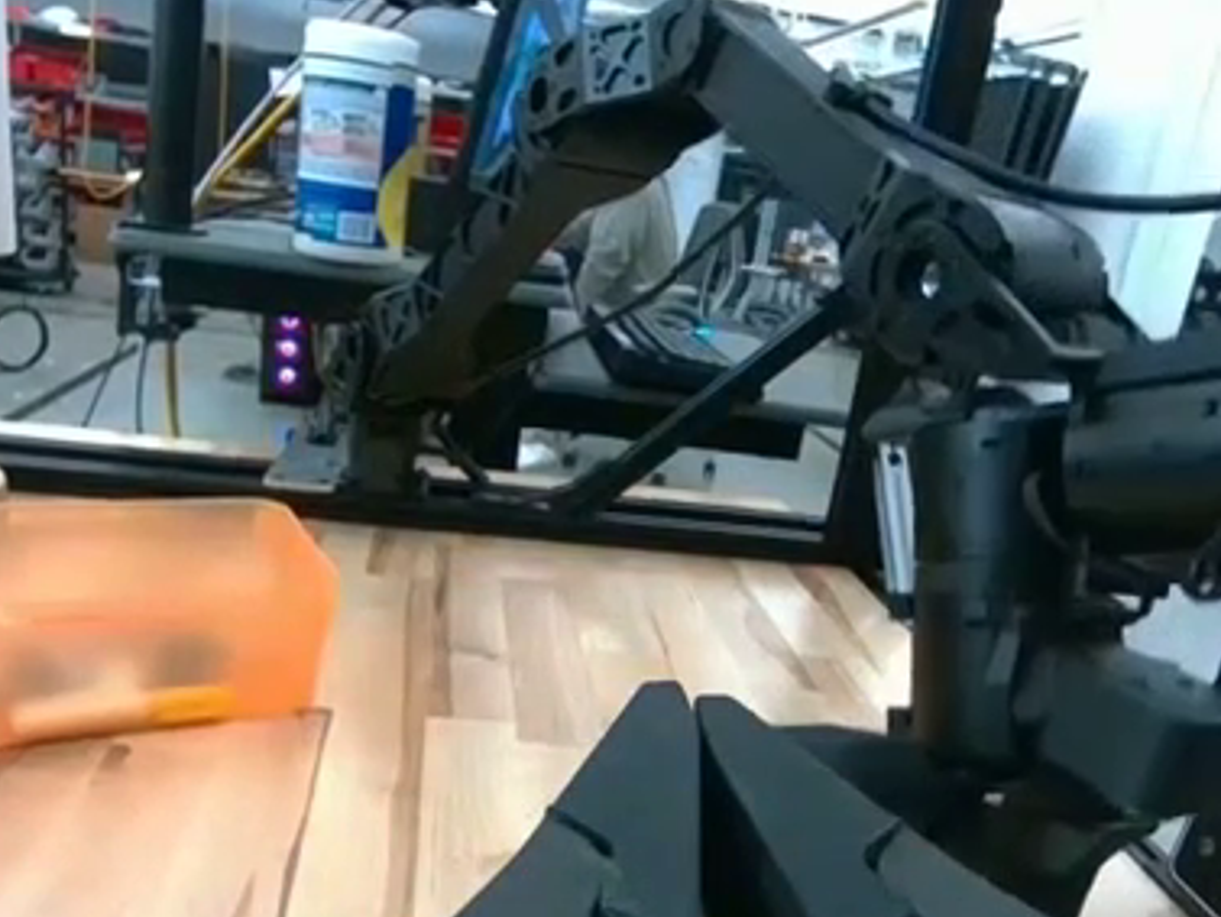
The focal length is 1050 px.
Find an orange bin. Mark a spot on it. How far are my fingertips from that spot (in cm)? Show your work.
Where the fingertips would meet: at (705, 739), depth ≈ 11.0 cm
Orange bin: at (76, 620), depth ≈ 41.8 cm
Forward = object depth − fingertip depth = 41.8 − 11.0 = 30.8 cm
Right of the fingertips ≈ -22.3 cm
Down from the fingertips ≈ 0.7 cm
Distance = √(forward² + right² + down²) = √(30.8² + (-22.3)² + 0.7²) = 38.0 cm
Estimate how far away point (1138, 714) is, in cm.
29.6
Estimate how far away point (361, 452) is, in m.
0.761
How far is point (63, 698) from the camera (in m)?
0.421
